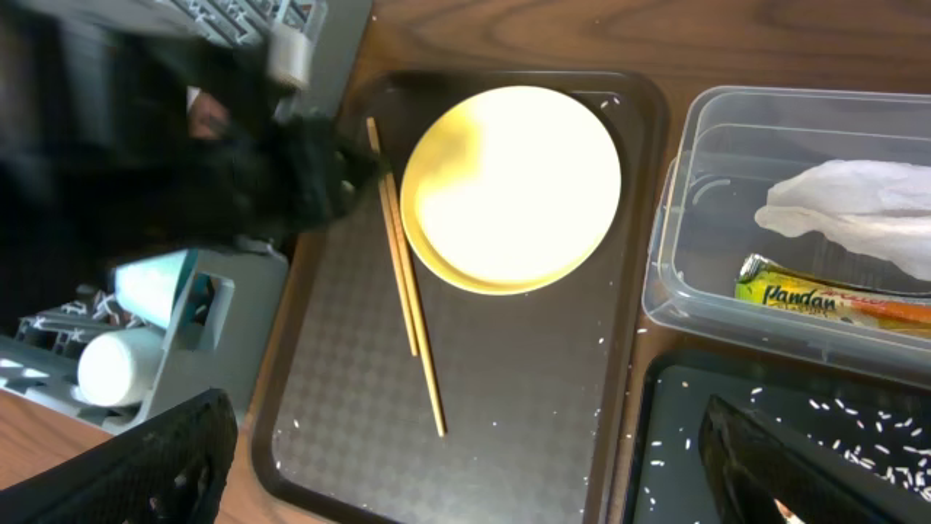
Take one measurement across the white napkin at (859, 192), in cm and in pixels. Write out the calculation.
Actual size: about 5.4 cm
Opposite edges: (843, 245), (870, 162)
Apparent size = sqrt((870 - 843)^2 + (245 - 162)^2) = 87 px
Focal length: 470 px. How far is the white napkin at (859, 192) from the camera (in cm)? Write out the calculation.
Depth = focal length * actual size / apparent size = 470 * 5.4 / 87 = 29.2 cm
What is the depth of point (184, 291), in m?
0.363
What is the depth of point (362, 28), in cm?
51.0
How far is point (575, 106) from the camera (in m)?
0.403
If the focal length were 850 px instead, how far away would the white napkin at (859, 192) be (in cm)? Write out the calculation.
Depth = focal length * actual size / apparent size = 850 * 5.4 / 87 = 52.8 cm
